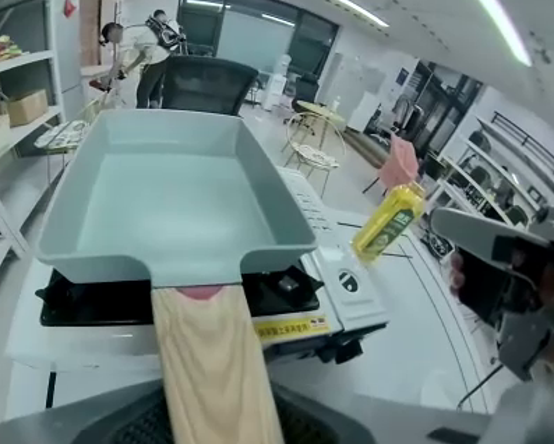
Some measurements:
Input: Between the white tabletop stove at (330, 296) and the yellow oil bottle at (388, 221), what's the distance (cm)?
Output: 21.1
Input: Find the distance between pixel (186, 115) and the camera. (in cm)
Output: 21.1
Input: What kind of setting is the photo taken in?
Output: It is an indoor lab or office-like room with shelves, chairs and ceiling lights.
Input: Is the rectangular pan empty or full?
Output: Empty
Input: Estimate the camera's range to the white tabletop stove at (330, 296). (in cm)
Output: 18.6
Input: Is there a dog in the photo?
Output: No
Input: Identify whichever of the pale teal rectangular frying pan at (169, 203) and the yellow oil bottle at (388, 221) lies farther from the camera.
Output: yellow oil bottle
